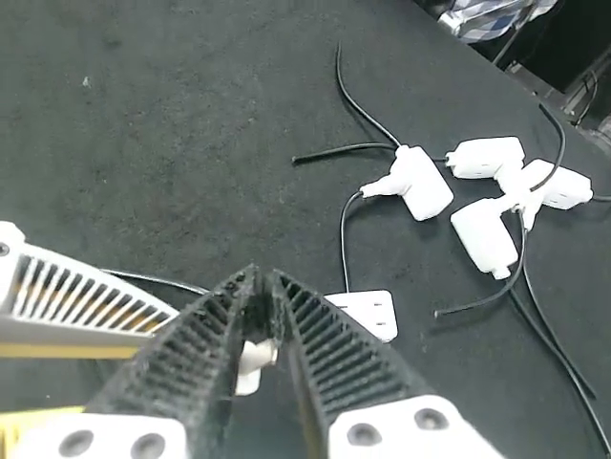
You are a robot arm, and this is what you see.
[request] Measured from the camera, is the spot at (550, 281) farther than the socket located at (368, 314)?
[reply] Yes
[request] Could you estimate how far the spot at (320, 199) is from the camera in metres? Tell me briefly.
[reply] Its depth is about 0.324 m.
[request] What distance is the spot at (352, 251) from the camera at in metres? Tell me briefly.
[reply] Around 0.310 m.
